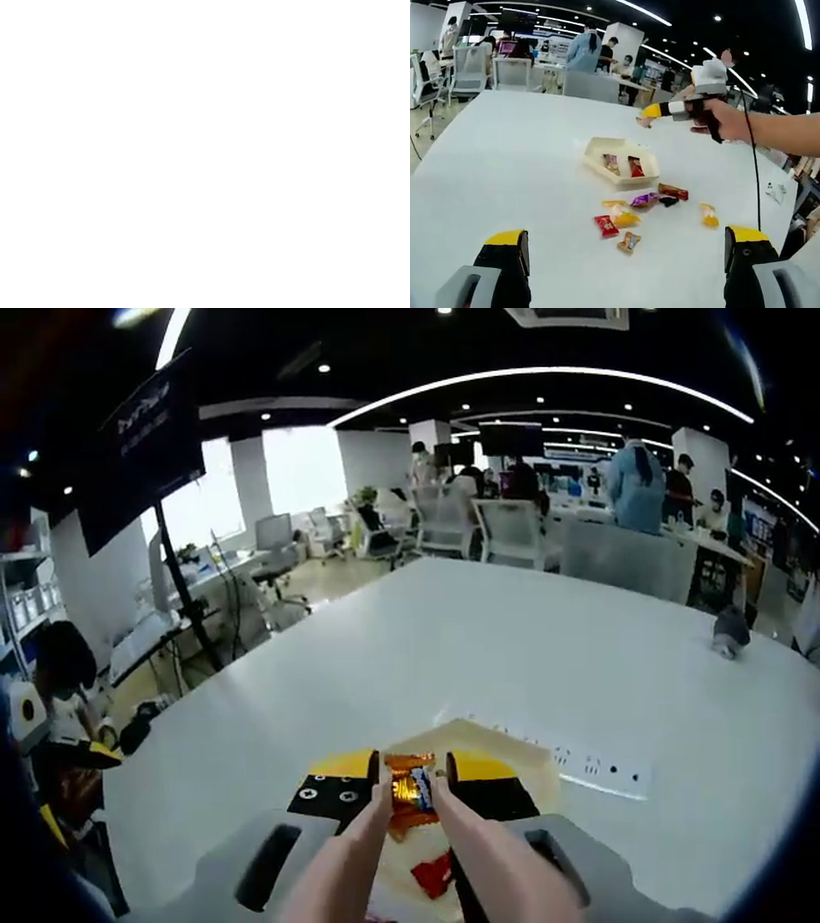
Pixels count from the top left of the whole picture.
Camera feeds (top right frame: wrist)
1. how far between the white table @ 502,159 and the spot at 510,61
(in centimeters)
153.8 cm
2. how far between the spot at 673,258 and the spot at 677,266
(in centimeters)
1.8 cm
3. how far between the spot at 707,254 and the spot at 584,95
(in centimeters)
112.2 cm
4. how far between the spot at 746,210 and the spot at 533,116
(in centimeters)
81.9 cm
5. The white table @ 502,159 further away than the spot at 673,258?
yes
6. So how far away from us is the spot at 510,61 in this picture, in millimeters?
1337 mm
